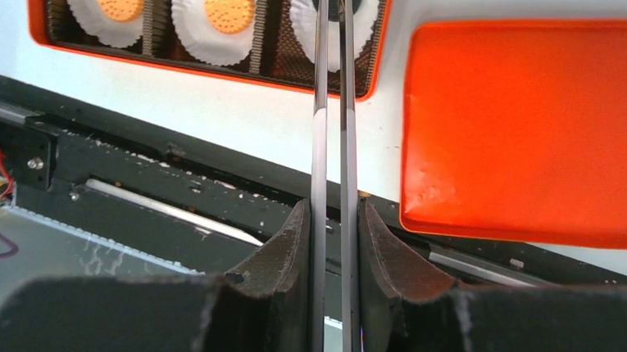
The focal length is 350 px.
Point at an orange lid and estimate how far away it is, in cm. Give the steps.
Pixel: (543, 107)
Opposite edges: (542, 20), (542, 241)
Apparent size = 241 - 20 = 221 px
Real size ≈ 21.0 cm
Distance from the camera = focal length · real size / apparent size = 350 · 21.0 / 221 = 33.3 cm
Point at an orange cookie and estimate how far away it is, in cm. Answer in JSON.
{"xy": [229, 5], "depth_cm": 32.9}
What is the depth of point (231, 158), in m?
0.390
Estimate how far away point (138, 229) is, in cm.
41.4
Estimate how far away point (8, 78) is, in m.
0.405
